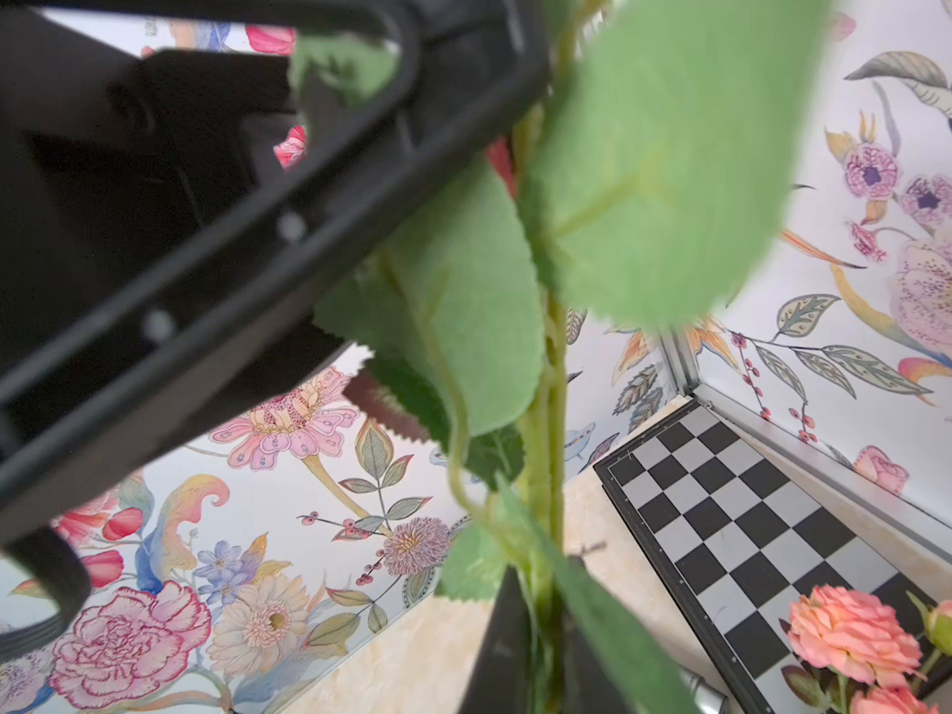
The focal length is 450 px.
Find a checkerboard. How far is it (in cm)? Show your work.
Pixel: (741, 543)
Edge pixels: (694, 628), (808, 494)
Size in the image = sqrt((808 - 694)**2 + (628 - 494)**2) = 176 px
True size ~ 16.3 cm
Depth = focal length * true size / size in the image = 450 * 16.3 / 176 = 41.7 cm
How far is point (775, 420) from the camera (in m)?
0.573
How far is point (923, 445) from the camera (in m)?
0.398
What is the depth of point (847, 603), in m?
0.307
